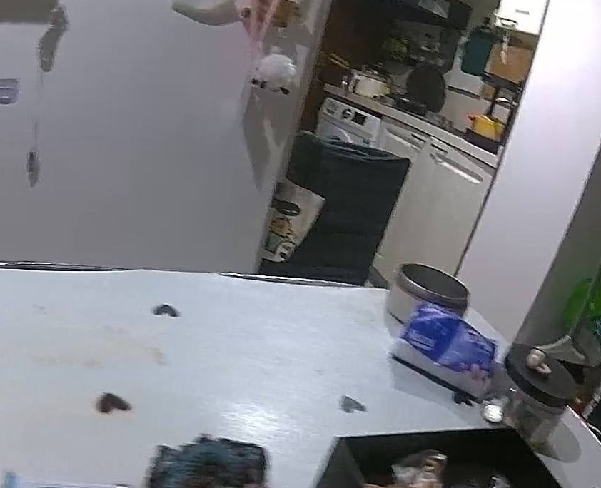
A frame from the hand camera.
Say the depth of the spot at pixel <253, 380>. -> About 50.4 centimetres.
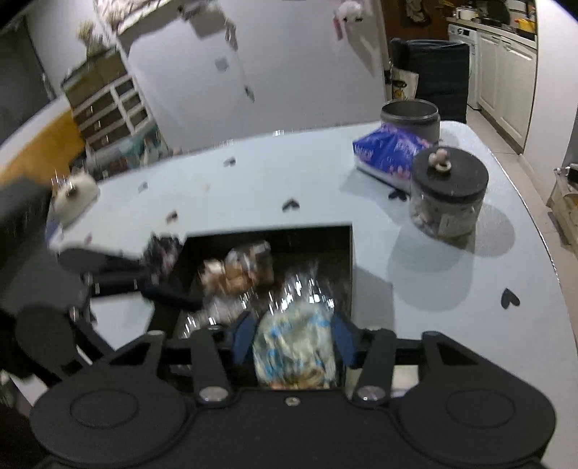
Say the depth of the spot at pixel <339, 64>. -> About 89.7 centimetres.
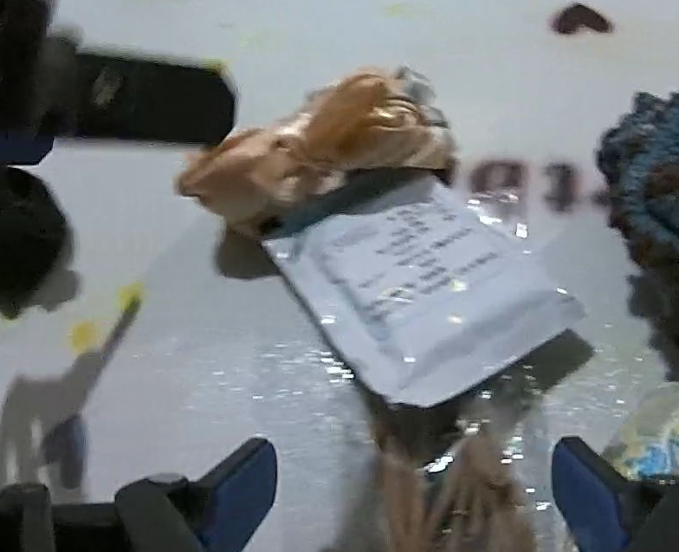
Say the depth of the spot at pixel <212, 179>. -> About 22.7 centimetres.
